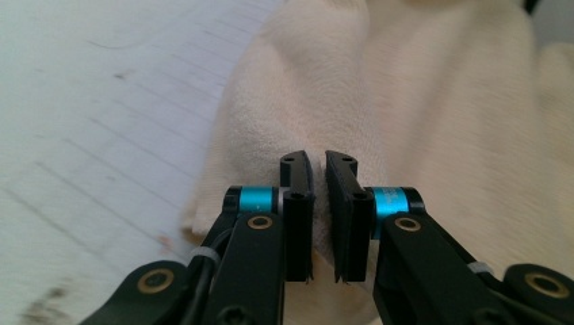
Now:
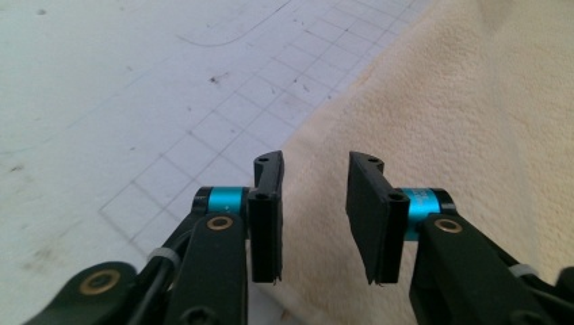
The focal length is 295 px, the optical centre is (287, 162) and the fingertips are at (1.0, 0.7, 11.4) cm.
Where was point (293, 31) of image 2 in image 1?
[193, 32]
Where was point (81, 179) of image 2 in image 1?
out of view
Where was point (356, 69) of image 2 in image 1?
[245, 61]
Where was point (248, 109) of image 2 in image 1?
[150, 98]
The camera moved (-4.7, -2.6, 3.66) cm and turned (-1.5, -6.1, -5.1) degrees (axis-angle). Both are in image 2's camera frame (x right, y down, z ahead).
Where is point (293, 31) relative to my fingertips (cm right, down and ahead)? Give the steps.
In image 1: (193, 32)
Lens distortion: small
Without the rotation = (193, 32) rotated by (1.5, 6.1, 5.1) degrees = (238, 20)
Disparity in x = 238 − 293 = -55 px
Pixels from centre = 238 − 287 = -49 px
Depth = (focal length × move right − pixels from centre × move ahead) / disparity = (295 × (-4.7) − (-49) × 3.66) / (-55) = (-1386.5 − (-179.34)) / (-55) = -1207.16 / (-55) = 21.9 cm
Right of the camera = (x − centre x) × depth / focal length = (293 − 287) × 21.9 / 295 = 0.4 cm
Down from the camera = (y − centre y) × depth / focal length = (31 − 162) × 21.9 / 295 = -9.7 cm
Offset = (right, down, depth) − fingertips = (0.4, -9.7, 21.9) − (1.0, 0.7, 11.4) = (-0.6, -10.4, 10.5) cm
Is that point where the fingertips would close? no
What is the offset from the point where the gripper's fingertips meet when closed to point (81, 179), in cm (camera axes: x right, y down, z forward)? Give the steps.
In image 1: out of view, so can't triangulate
Depth ≈ 14.8 cm
Right of the camera = (x − centre x) × depth / focal length = (81 − 287) × 14.8 / 295 = -10.3 cm
Down from the camera = (y − centre y) × depth / focal length = (179 − 162) × 14.8 / 295 = 0.9 cm
Offset = (right, down, depth) − fingertips = (-10.3, 0.9, 14.8) − (1.0, 0.7, 11.4) = (-11.3, 0.2, 3.4) cm
Is that point where the fingertips would close? no
